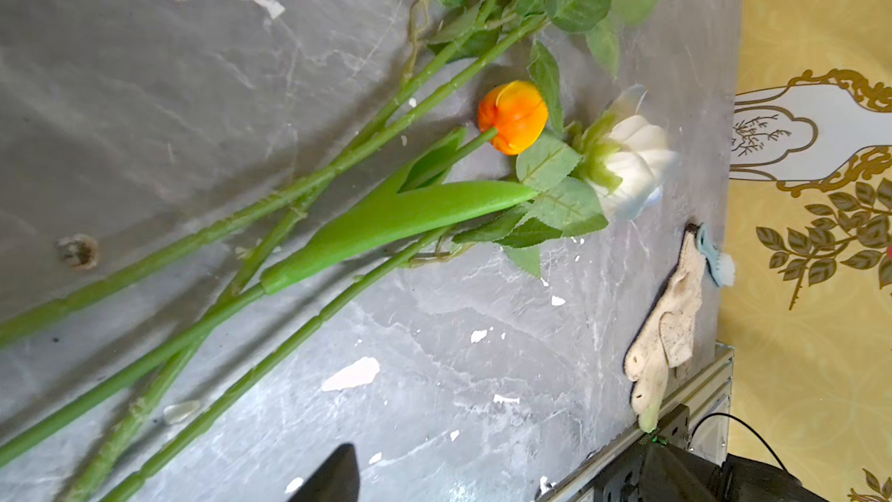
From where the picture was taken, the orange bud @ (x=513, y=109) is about 21 centimeters away.
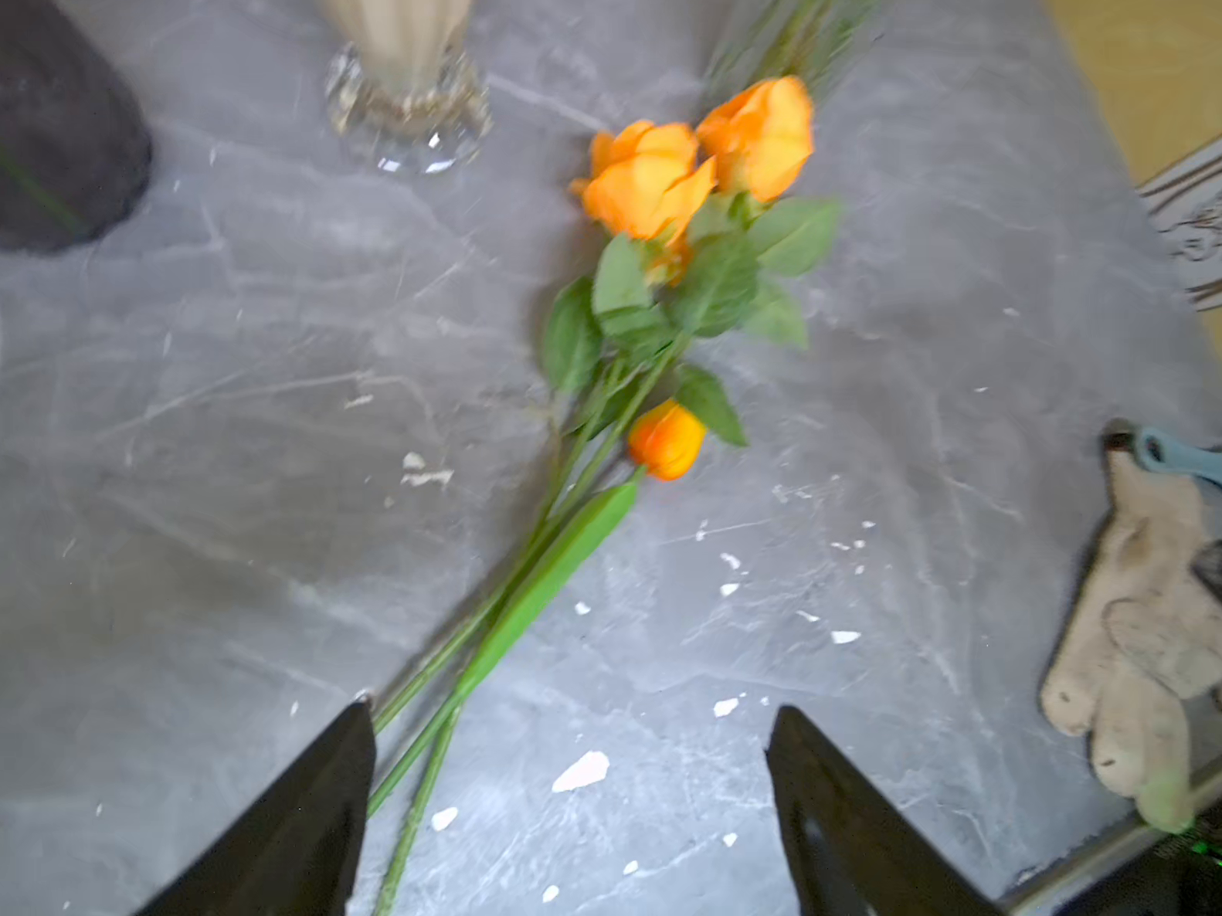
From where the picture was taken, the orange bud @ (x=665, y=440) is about 26 centimeters away.
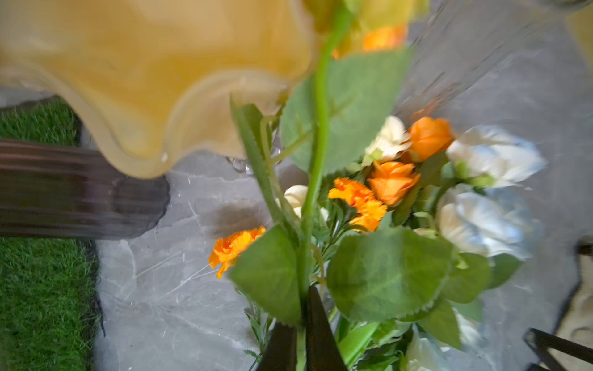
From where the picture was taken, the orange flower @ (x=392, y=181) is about 25 centimeters away.
